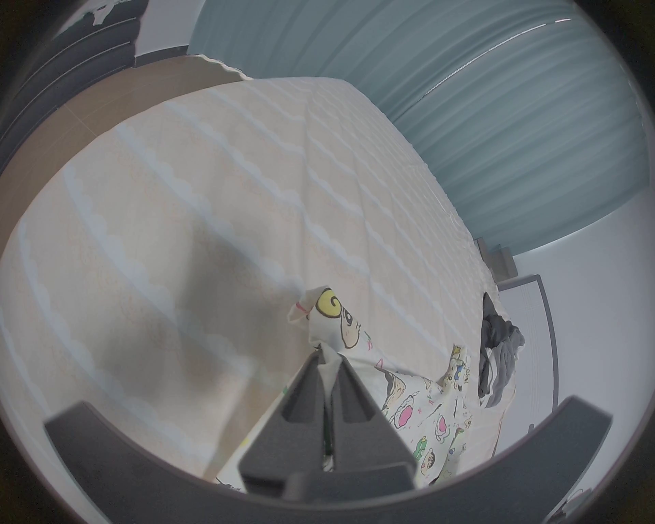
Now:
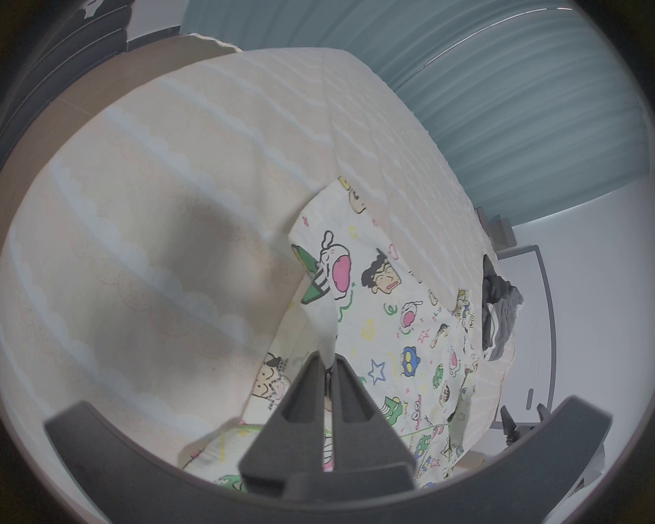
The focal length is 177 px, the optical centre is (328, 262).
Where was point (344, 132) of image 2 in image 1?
[322, 182]
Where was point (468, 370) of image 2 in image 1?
[458, 430]
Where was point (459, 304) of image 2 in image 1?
[452, 364]
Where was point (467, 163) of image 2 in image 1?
[466, 194]
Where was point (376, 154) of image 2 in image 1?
[361, 205]
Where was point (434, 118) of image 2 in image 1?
[433, 149]
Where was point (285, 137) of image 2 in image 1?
[239, 201]
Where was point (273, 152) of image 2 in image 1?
[218, 227]
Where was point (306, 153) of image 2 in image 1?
[264, 220]
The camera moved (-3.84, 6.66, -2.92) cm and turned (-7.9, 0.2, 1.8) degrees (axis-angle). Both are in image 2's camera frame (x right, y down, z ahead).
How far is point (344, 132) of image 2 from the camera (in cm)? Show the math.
Match in image 1: (322, 182)
Lens distortion: too large to triangulate
Depth by eye ≈ 24.3 cm
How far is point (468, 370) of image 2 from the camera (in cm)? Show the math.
Match in image 1: (458, 430)
Lens distortion: too large to triangulate
Depth by eye ≈ 31.7 cm
